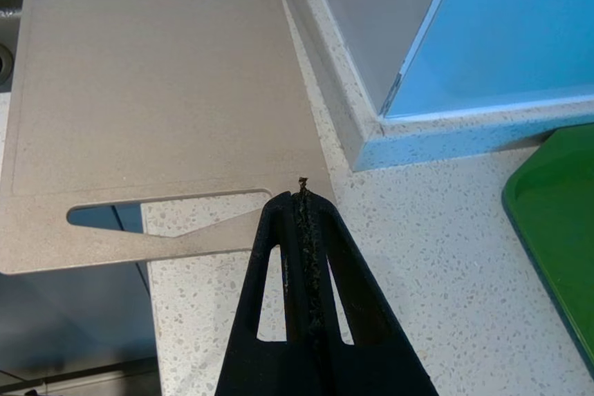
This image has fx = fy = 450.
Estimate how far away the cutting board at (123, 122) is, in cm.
34.5
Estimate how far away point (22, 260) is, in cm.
28.8
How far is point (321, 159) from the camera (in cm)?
33.8
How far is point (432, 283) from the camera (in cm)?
30.0
